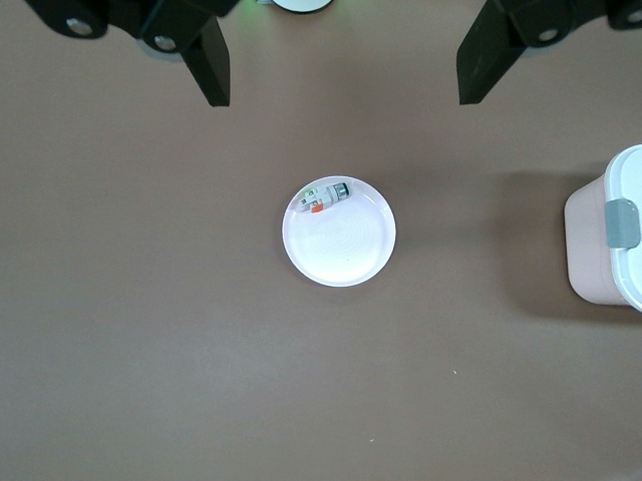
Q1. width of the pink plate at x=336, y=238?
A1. 18.5 cm.

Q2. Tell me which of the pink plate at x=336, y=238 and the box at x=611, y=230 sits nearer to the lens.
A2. The box.

